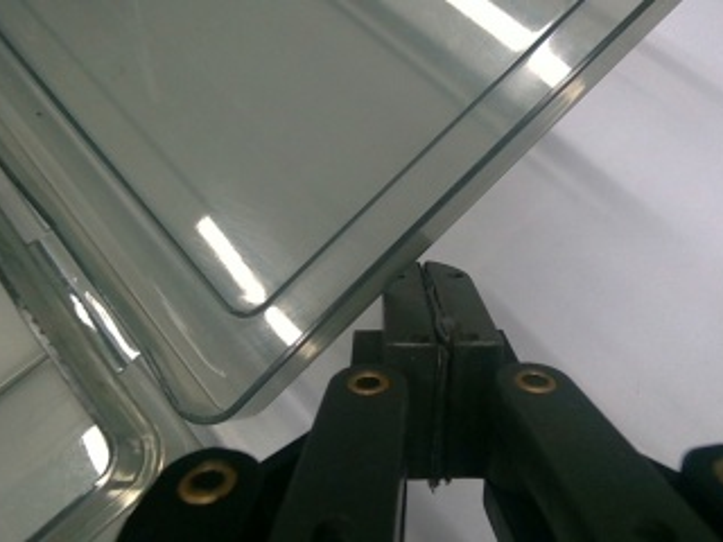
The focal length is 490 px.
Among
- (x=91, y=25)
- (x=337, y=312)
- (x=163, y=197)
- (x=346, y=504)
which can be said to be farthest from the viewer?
(x=91, y=25)

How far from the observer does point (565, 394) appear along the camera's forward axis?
0.064 meters

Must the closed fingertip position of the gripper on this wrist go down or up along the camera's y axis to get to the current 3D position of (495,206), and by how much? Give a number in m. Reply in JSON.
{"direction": "up", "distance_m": 0.024}

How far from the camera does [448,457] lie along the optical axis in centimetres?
7.6

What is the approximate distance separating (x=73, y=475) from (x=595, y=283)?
0.405 feet

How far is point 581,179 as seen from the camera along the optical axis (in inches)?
5.16

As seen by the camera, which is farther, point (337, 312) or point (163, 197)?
point (163, 197)

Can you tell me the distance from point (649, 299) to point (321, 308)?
80mm

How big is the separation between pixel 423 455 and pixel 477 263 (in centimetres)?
6.0

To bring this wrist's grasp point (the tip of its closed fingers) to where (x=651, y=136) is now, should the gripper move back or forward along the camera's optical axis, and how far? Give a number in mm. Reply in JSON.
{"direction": "forward", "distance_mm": 23}

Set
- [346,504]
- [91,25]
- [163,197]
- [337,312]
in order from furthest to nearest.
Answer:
[91,25] → [163,197] → [337,312] → [346,504]

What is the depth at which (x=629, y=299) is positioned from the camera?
0.117m

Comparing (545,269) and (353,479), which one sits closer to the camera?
(353,479)

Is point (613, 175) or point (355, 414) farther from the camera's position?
point (613, 175)

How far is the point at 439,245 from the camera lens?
106mm

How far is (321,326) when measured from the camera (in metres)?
0.098

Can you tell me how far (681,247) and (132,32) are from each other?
16.9 centimetres

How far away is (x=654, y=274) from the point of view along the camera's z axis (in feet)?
0.389

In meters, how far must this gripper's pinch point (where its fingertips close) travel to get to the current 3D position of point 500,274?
0.024

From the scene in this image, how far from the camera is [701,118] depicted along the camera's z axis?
0.137m

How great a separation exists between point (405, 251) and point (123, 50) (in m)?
0.113

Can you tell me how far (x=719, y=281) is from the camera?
0.117 m

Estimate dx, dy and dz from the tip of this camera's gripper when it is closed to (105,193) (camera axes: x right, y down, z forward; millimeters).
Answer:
(-76, -26, 11)

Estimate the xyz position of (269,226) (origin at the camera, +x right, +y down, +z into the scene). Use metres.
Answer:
(-0.020, -0.010, 0.110)

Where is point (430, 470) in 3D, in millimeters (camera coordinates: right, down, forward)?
(11, 31, 76)

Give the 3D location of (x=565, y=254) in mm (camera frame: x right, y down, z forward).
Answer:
(52, -4, 122)

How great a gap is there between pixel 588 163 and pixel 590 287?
0.037 m
